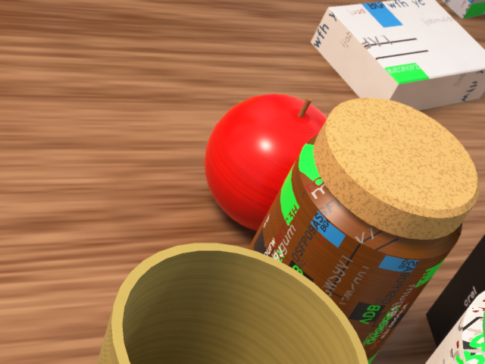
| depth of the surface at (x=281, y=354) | 34.8 centimeters |
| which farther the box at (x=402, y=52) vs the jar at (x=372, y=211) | the box |
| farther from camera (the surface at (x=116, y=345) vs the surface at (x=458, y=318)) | the surface at (x=458, y=318) |
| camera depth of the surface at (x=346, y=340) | 32.7 centimeters |
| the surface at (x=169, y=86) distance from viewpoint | 57.5 centimeters |
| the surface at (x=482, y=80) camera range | 66.1 centimeters |
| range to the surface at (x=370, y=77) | 62.1 centimeters |
